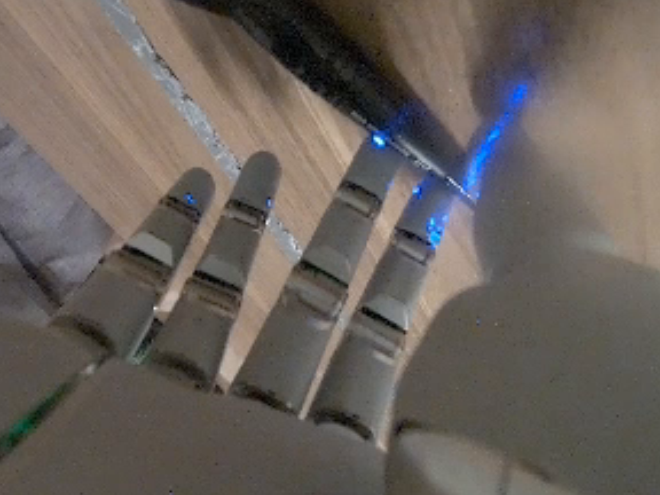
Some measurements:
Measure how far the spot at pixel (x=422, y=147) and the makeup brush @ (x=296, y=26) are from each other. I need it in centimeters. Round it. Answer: Estimated: 5 cm.
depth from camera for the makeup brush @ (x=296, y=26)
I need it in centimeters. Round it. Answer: Looks like 15 cm.
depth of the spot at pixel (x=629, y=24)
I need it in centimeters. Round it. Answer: Roughly 11 cm from the viewpoint.
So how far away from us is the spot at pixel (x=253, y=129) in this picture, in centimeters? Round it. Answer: Maybe 22 cm.
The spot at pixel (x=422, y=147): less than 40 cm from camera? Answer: yes
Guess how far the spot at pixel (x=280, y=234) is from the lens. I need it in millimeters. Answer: 281 mm from the camera.
